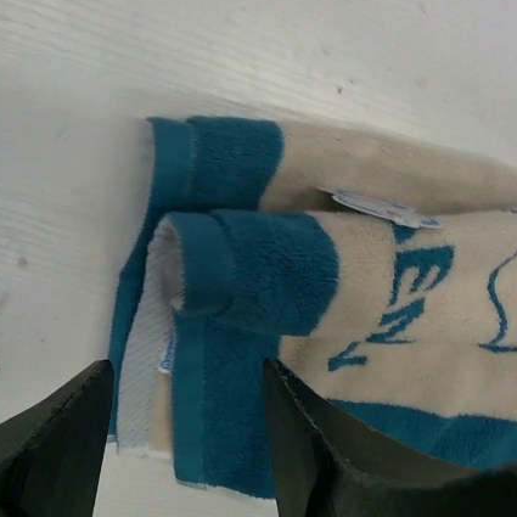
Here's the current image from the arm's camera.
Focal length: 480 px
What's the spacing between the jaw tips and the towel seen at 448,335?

12.5 centimetres.

